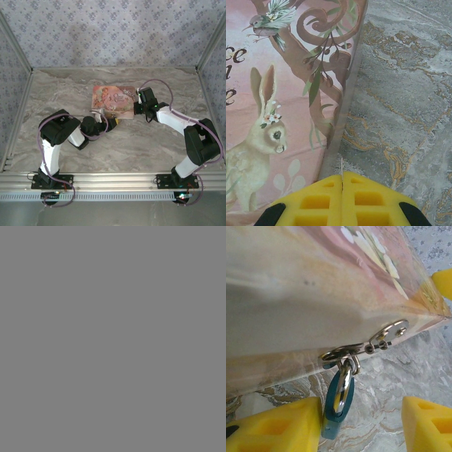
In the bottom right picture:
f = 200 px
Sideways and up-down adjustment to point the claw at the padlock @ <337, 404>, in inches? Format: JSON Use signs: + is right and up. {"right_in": -0.4, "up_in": 0.4}
